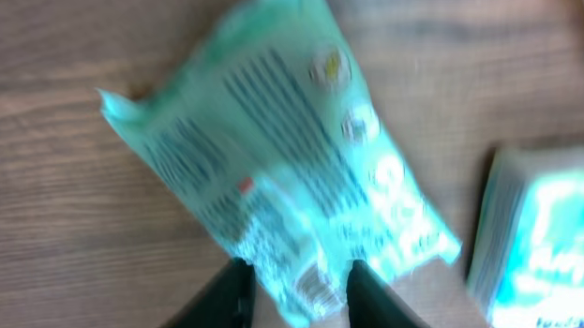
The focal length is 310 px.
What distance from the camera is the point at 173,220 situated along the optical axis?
0.453ft

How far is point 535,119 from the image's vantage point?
0.114 m

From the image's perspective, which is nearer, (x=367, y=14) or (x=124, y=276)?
(x=367, y=14)

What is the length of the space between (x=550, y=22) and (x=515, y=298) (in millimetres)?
100

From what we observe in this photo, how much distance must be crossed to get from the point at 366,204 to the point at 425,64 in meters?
0.055

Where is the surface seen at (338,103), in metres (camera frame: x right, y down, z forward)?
(0.014, -0.018, 0.088)

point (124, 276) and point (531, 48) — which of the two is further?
point (124, 276)

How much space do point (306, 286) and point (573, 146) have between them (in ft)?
0.390

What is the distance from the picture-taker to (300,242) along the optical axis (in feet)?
0.371

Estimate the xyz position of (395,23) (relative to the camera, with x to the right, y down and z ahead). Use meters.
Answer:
(0.035, -0.048, 0.104)

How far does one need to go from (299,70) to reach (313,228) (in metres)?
0.057

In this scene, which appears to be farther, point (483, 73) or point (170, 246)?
point (170, 246)

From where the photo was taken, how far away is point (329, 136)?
0.093 metres

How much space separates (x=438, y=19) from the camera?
0.102 metres

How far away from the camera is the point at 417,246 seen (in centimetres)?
11.3

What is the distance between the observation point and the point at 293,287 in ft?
0.388

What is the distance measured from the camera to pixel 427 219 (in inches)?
4.31

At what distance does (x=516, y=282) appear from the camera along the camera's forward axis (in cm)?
11.1

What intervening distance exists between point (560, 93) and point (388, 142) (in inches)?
2.86

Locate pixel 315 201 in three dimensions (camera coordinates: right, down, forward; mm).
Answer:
(8, 13, 106)
